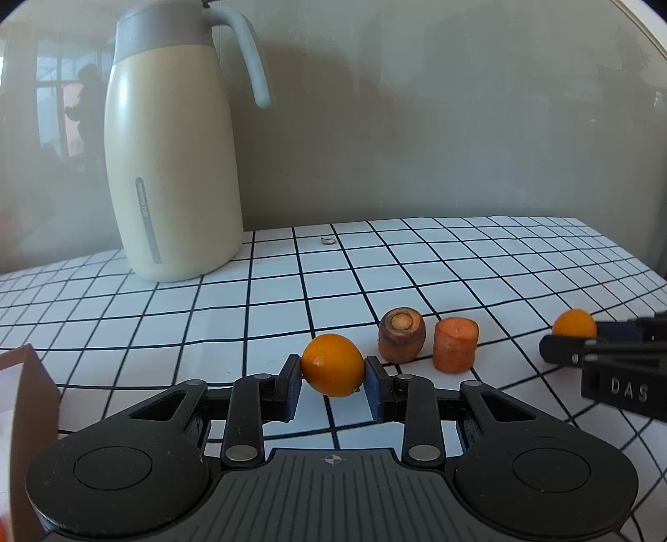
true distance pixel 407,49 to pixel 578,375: 39.9 centimetres
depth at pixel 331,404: 16.7 centimetres
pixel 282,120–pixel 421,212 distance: 22.9 centimetres
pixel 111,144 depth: 20.2 centimetres
